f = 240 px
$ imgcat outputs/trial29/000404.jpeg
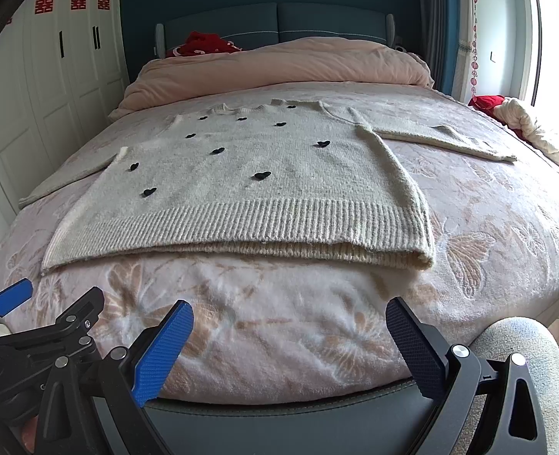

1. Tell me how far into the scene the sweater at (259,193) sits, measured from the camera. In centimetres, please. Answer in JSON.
{"result_cm": 27.4}
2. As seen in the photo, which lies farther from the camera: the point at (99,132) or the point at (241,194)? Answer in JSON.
{"result": "point at (99,132)"}
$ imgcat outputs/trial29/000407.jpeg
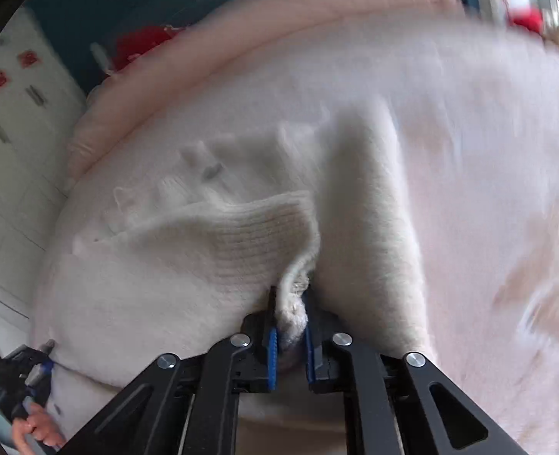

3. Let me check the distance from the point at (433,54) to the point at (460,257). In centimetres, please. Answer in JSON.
{"result_cm": 43.6}
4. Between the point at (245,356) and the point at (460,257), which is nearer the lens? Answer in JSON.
{"result": "point at (245,356)"}
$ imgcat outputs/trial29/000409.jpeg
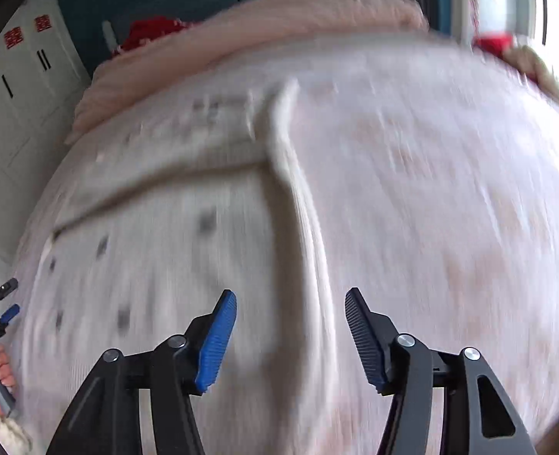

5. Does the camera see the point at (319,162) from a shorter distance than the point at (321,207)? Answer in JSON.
{"result": false}
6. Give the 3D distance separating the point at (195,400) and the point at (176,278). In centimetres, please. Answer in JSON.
{"result_cm": 12.2}
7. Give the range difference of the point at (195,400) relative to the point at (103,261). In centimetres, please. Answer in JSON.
{"result_cm": -11.8}
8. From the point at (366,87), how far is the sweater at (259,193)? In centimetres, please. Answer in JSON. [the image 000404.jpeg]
{"result_cm": 96.3}
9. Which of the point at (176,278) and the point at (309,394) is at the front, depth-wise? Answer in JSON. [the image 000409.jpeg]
{"result": "point at (309,394)"}
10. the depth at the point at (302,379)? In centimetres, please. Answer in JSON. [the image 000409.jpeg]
{"result_cm": 14.8}
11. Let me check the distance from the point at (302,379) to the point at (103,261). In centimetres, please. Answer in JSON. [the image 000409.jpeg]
{"result_cm": 30.0}
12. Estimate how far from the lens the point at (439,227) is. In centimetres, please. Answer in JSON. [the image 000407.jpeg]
{"result_cm": 12.5}
